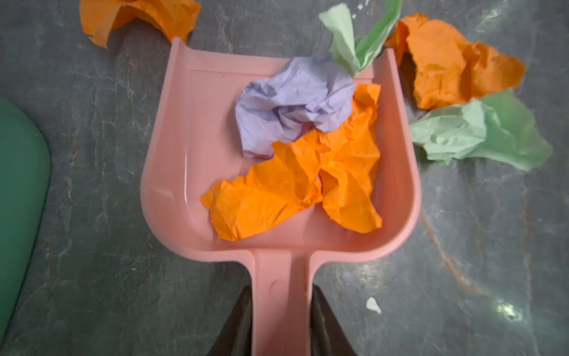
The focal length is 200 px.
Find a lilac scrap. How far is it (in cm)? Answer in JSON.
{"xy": [309, 93], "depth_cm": 10.9}
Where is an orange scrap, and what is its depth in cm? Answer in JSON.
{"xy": [463, 71], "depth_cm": 13.6}
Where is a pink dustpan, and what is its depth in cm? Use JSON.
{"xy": [194, 156], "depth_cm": 12.9}
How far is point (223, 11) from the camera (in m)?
0.146
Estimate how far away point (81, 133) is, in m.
0.133
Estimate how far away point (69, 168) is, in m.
0.130
